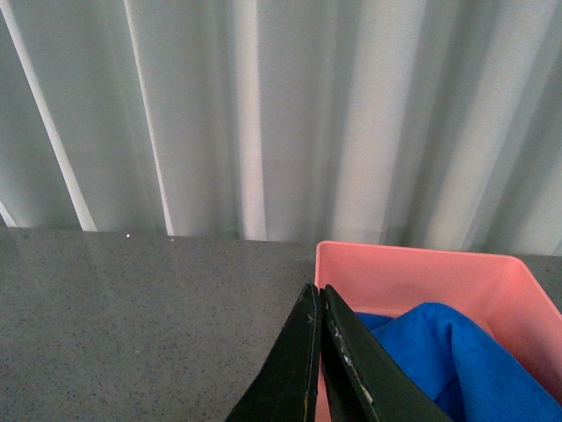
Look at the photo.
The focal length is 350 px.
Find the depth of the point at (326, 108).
Somewhere near 51.1 centimeters.
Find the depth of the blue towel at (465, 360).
Somewhere near 31.9 centimeters.
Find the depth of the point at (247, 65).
Somewhere near 46.4 centimeters.
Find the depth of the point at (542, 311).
Somewhere near 36.7 centimeters.
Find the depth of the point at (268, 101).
Somewhere near 49.0 centimeters.
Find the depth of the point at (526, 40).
Somewhere near 40.6 centimeters.
